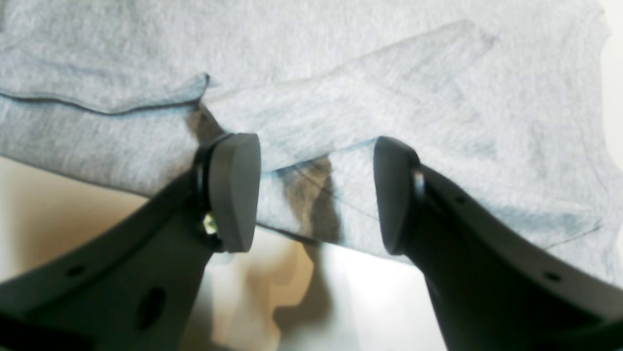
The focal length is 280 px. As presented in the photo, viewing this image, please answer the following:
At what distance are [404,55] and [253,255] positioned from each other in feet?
0.473

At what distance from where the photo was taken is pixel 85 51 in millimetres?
141

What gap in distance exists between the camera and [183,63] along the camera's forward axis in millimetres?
150

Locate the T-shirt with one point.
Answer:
[343, 112]

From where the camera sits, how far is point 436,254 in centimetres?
7.5

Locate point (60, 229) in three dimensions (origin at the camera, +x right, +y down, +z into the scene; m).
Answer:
(-0.116, 0.025, 0.127)

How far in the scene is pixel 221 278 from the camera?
0.137 m

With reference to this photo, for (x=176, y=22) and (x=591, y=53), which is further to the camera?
(x=591, y=53)

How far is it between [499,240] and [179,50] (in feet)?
0.552

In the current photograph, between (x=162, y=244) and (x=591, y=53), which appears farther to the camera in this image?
(x=591, y=53)

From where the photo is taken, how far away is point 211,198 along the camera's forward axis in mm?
78

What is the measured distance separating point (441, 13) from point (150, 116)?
0.201 metres

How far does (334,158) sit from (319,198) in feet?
0.079

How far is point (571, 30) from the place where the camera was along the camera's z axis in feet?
0.720

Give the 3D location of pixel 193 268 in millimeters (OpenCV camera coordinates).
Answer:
(-35, 27, 81)

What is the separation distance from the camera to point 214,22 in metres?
0.159

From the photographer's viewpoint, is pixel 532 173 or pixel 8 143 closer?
pixel 8 143

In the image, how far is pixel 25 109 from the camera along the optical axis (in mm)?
131
